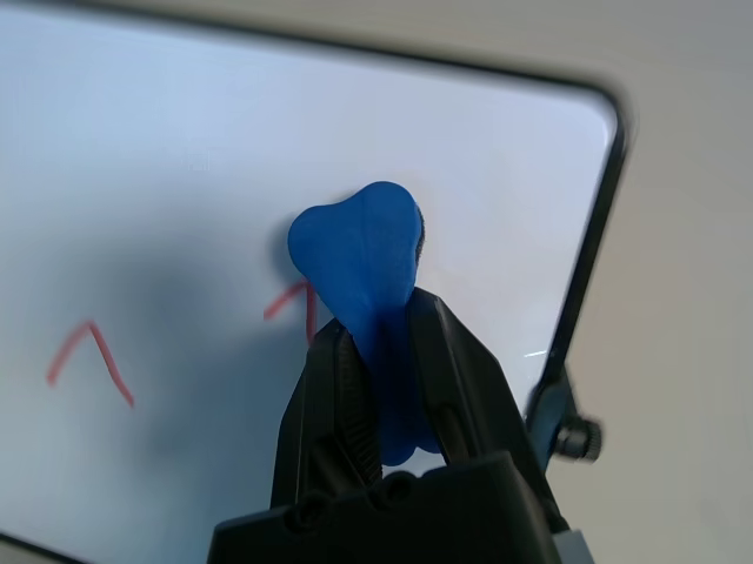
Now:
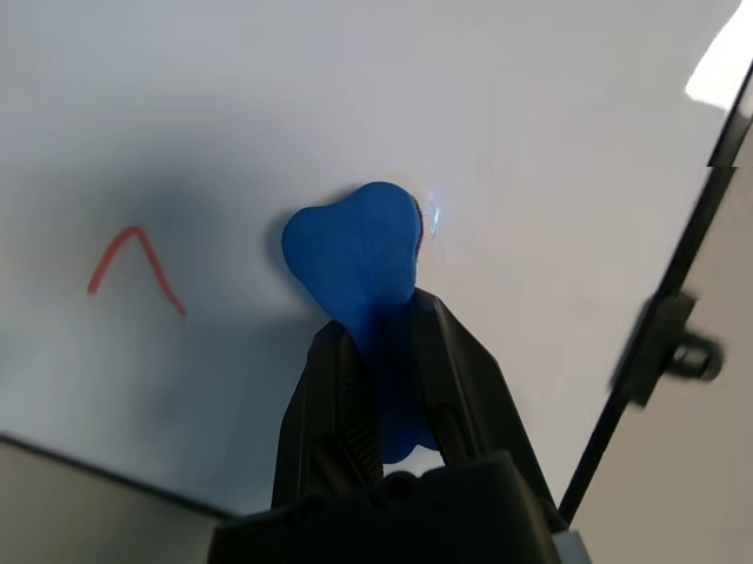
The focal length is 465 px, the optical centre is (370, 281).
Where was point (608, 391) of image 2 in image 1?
hidden
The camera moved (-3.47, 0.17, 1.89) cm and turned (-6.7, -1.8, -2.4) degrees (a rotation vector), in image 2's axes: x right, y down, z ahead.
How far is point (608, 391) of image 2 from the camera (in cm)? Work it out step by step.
In image 1: hidden, so can't triangulate
Estimated depth ≈ 14.5 cm
